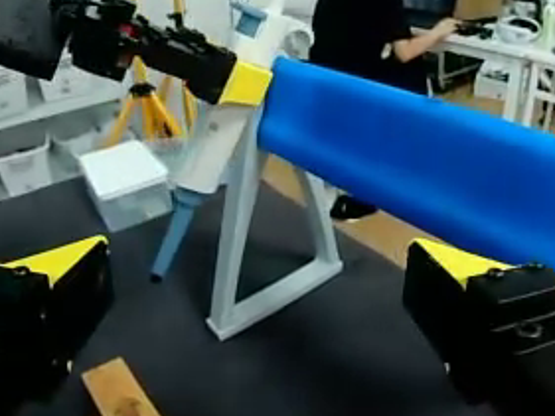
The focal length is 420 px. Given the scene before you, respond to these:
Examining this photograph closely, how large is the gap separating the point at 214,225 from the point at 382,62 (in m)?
1.248

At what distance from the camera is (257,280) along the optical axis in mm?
476

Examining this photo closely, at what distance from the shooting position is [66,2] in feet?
0.476

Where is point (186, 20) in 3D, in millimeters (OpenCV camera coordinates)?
(-548, -1103, 2260)

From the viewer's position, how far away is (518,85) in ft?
4.701

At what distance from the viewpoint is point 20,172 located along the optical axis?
67.01 inches

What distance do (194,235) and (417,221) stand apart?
0.375 meters

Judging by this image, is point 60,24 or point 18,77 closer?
point 60,24

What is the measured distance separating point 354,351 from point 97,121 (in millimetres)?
1974

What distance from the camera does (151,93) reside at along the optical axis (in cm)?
171.3

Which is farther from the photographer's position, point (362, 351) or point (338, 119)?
point (362, 351)

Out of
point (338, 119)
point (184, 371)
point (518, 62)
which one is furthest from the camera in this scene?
point (518, 62)

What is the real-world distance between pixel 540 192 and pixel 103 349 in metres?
0.396

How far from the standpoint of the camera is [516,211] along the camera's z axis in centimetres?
17.5

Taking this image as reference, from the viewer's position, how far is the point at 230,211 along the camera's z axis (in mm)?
349

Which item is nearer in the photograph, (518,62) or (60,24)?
(60,24)

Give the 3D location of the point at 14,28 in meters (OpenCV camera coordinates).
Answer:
(-0.113, -0.070, 0.140)

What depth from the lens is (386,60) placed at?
1542 mm

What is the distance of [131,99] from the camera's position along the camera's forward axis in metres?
1.732

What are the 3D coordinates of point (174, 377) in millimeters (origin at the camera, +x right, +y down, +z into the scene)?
(-93, 167, 367)

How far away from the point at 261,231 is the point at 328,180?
0.292 meters

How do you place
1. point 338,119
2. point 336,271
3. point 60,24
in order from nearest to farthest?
point 60,24 → point 338,119 → point 336,271

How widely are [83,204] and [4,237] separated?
14.0 centimetres
